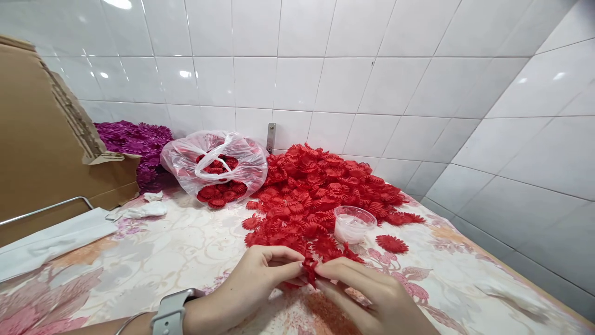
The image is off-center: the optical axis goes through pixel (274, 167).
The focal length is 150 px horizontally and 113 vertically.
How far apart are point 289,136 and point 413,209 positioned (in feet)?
1.614

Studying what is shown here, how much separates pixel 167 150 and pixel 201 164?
0.138m

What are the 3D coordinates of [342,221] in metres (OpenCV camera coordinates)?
(0.127, 0.133, 0.275)

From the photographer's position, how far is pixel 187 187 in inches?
13.62

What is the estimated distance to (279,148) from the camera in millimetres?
615

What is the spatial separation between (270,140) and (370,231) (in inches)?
19.48

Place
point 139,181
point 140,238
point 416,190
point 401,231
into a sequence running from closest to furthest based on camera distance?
1. point 140,238
2. point 401,231
3. point 139,181
4. point 416,190

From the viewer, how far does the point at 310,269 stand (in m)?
0.171

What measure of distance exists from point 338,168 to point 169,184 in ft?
1.694

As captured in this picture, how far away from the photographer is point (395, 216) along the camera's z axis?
35.1 centimetres

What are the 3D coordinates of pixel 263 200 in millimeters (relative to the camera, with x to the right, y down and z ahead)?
(-29, 115, 394)

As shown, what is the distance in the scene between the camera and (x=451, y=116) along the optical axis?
1.630ft

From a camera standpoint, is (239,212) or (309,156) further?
(309,156)

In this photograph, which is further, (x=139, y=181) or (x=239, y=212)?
(x=139, y=181)

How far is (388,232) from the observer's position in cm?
31.4

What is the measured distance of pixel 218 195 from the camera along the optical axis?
1.295 ft

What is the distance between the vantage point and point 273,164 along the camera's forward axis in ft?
1.540

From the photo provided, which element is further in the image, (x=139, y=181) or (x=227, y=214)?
(x=139, y=181)

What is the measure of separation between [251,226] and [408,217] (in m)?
0.370

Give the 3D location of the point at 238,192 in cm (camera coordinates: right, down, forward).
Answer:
(-9.9, 8.9, 40.5)

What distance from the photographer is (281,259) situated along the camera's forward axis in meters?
0.202

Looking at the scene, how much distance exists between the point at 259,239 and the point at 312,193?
197 millimetres

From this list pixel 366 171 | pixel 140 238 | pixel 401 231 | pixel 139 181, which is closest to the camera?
pixel 140 238
